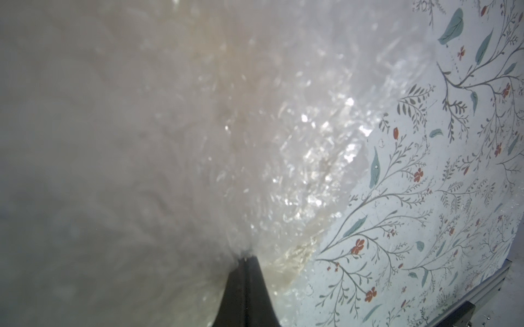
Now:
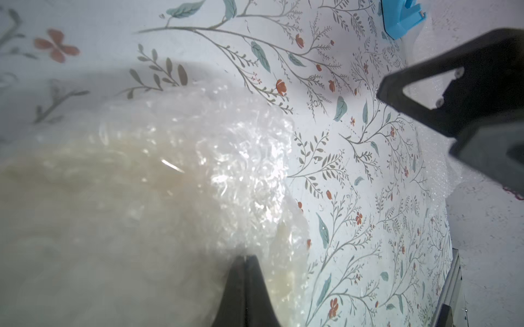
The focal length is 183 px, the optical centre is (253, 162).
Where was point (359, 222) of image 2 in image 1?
[416, 180]
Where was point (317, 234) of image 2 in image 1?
[367, 169]
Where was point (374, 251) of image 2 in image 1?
[419, 216]
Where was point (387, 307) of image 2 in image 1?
[409, 274]
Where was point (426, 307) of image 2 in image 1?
[448, 294]
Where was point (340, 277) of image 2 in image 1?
[375, 223]
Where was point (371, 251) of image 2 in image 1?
[417, 215]
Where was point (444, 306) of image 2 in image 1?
[467, 302]
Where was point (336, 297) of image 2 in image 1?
[363, 239]
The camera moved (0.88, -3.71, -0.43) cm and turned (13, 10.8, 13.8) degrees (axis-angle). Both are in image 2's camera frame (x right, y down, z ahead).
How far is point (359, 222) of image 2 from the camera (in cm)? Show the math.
In image 1: (416, 180)
Lens distortion: small
Without the rotation = (416, 180) rotated by (-13, -10.8, -13.8) degrees = (370, 186)
Disparity in y = 186 - 222 = -36 px
Pixels from centre = 186 - 162 = 24 px
Depth = (focal length * move down - pixels from centre * move ahead) / disparity = (183 * (-3.71) - 24 * (-0.43)) / (-36) = (-678.93 - (-10.32)) / (-36) = -668.61 / (-36) = 18.6 cm
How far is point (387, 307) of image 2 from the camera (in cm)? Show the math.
In image 1: (409, 274)
Lens distortion: small, but non-square pixels can throw off triangulation
Estimated depth ~ 23.2 cm
